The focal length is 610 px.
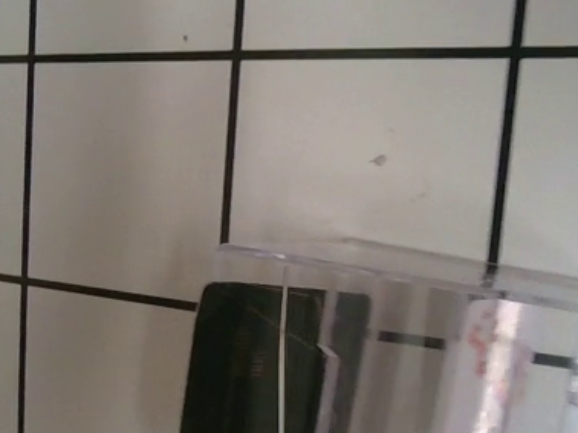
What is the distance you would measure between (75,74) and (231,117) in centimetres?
7.7

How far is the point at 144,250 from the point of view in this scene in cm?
25.1

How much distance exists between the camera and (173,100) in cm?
24.6

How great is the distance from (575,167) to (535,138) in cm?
1.6

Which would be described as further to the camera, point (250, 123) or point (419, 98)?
point (250, 123)

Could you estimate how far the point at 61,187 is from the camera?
0.27 m

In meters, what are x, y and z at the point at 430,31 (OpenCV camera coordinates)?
(0.048, -0.063, 0.213)

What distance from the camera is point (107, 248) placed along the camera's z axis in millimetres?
257

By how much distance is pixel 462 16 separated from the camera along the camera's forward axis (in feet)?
0.69

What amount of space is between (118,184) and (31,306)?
74 mm

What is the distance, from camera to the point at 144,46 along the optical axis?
25.0 centimetres

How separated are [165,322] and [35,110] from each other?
112 mm

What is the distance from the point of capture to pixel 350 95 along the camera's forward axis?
8.73 inches

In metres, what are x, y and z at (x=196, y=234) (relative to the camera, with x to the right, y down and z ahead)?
(-0.037, 0.008, 0.243)

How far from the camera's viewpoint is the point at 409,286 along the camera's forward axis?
21.4 cm

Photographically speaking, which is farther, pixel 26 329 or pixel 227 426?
pixel 26 329

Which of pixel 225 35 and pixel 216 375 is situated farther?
pixel 225 35
